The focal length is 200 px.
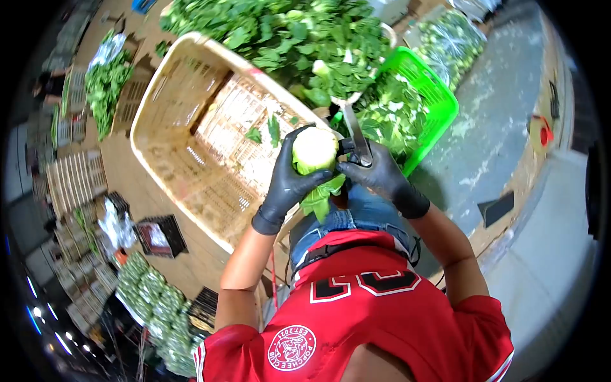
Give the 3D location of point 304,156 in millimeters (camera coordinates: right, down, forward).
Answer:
(2, -48, 264)

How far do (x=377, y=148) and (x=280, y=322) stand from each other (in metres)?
0.265

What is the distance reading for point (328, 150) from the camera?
0.254 meters

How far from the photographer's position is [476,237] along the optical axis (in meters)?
0.442

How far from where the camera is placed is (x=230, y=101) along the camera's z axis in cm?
76.5

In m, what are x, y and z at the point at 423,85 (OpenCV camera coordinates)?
(0.757, -0.662, 0.928)

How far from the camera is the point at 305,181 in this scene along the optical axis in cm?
27.3

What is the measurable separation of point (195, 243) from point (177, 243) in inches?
10.09

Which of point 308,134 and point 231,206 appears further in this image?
point 231,206

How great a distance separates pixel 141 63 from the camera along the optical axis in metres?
1.060

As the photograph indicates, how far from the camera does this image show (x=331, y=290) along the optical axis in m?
0.214

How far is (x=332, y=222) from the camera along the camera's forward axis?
1.471ft

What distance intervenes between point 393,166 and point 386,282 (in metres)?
0.157

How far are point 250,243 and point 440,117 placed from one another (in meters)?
1.149

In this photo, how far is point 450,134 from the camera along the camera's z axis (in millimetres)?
850

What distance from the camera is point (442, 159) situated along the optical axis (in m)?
0.815

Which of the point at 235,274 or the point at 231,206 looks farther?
the point at 231,206

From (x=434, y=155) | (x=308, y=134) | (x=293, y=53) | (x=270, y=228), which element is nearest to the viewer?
(x=308, y=134)

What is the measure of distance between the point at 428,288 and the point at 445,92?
1.113 meters

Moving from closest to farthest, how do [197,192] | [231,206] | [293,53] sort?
1. [293,53]
2. [197,192]
3. [231,206]

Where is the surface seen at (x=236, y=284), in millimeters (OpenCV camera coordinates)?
(-122, 169, 312)

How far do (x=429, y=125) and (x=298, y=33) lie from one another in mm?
905

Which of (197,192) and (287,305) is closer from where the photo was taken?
(287,305)
